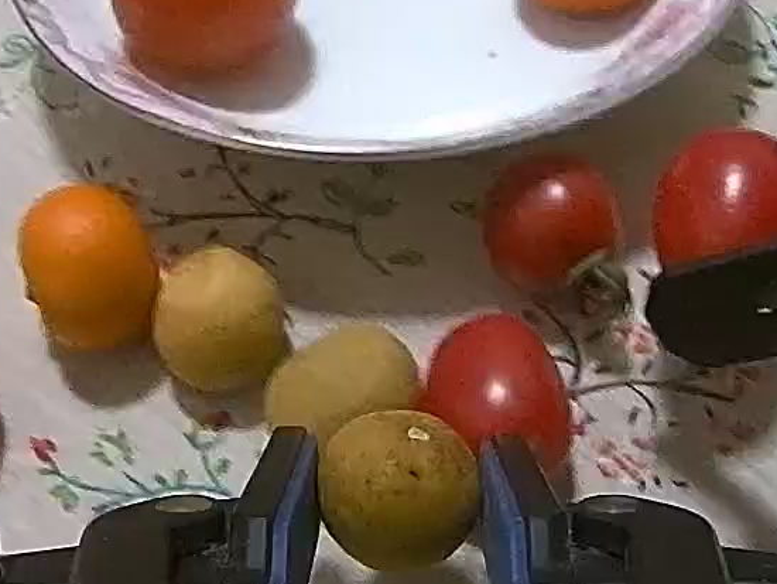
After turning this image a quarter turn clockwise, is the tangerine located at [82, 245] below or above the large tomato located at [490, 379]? above
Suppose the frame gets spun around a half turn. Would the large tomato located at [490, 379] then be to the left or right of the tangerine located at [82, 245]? left
